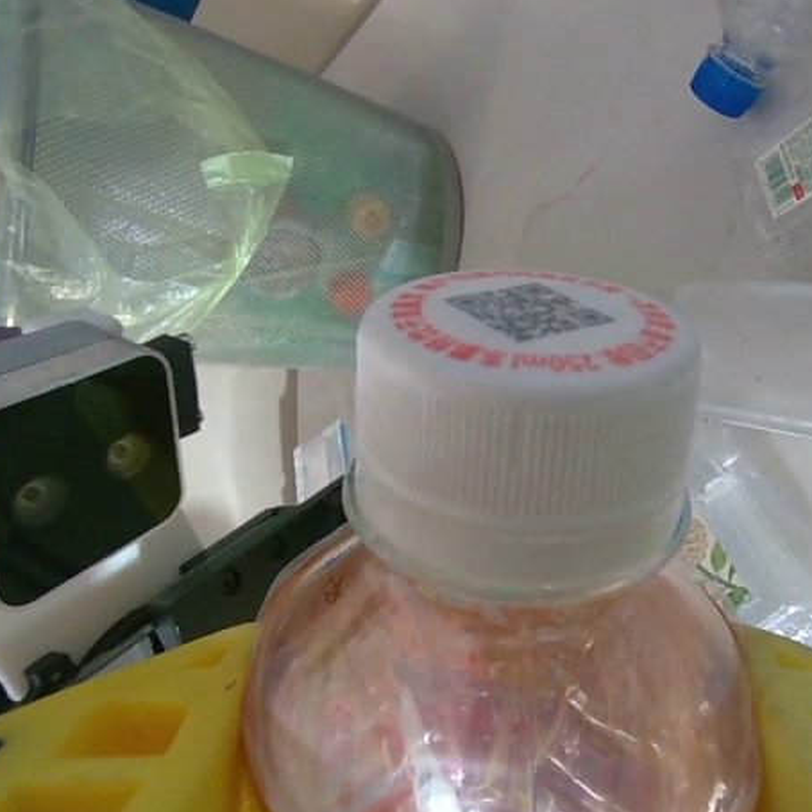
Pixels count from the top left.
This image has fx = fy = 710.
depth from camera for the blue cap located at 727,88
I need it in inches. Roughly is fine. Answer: 12 in.
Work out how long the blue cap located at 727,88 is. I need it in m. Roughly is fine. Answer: 0.03 m.
